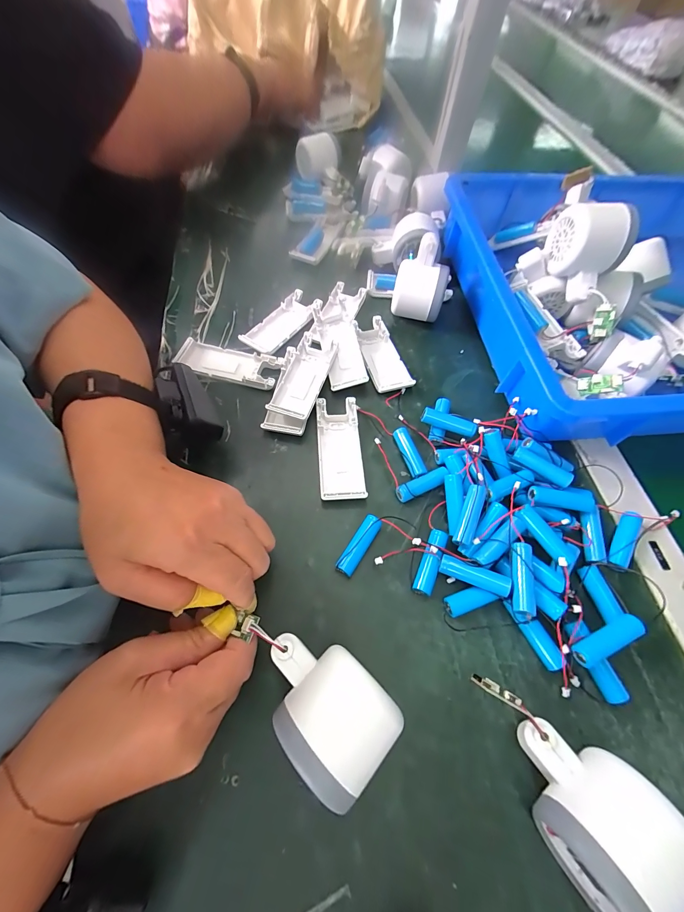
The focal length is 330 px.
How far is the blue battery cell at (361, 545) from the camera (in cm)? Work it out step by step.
Edge pixels: (376, 517), (341, 572)
Real span ≈ 5.3 cm
Span in pixels = √((376 - 341)² + (572 - 517)²) = 65 px
Depth = focal length · real span / span in pixels = 330 · 5.3 / 65 = 26.9 cm
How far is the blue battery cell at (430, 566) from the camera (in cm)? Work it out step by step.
Edge pixels: (441, 530), (420, 593)
Real span ≈ 5.2 cm
Span in pixels = √((441 - 420)² + (593 - 530)²) = 66 px
Depth = focal length · real span / span in pixels = 330 · 5.2 / 66 = 26.0 cm
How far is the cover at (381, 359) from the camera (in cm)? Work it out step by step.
Edge pixels: (356, 322), (391, 392)
Real span ≈ 8.5 cm
Span in pixels = √((391 - 356)² + (392 - 322)²) = 78 px
Depth = focal length · real span / span in pixels = 330 · 8.5 / 78 = 36.0 cm
